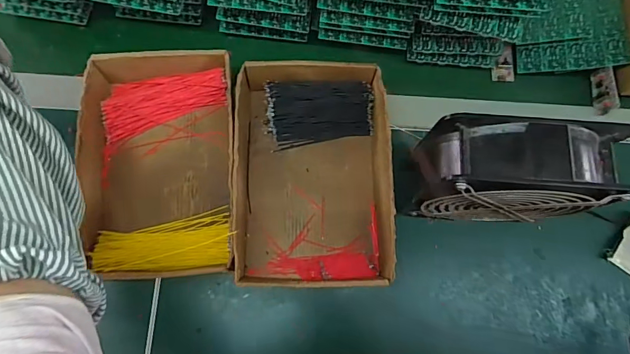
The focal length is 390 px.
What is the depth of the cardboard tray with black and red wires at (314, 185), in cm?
39.9
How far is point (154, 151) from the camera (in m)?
0.373
